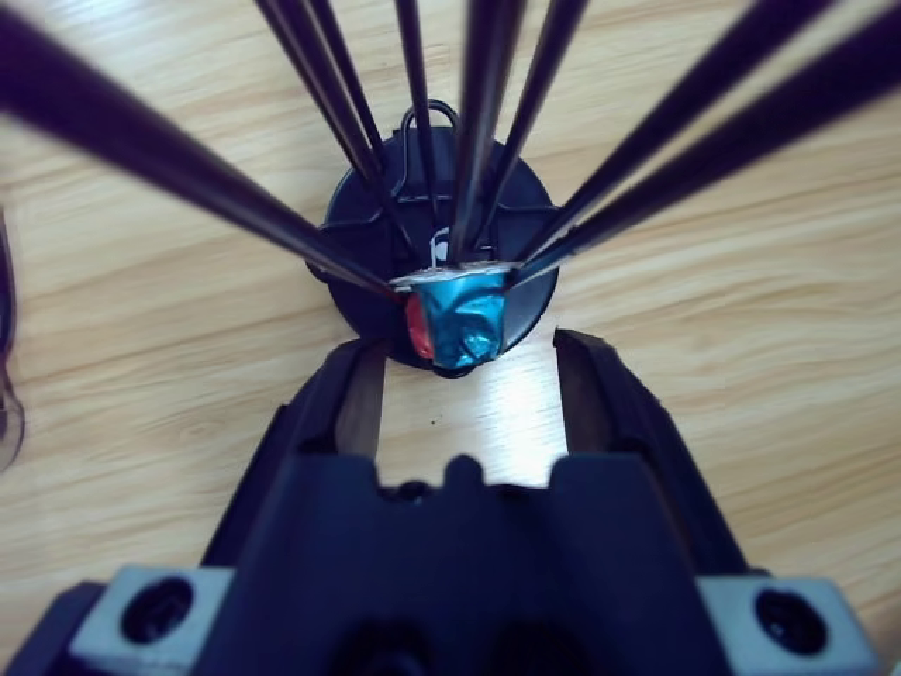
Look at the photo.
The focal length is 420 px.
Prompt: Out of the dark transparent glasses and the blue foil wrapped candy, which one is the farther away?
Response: dark transparent glasses

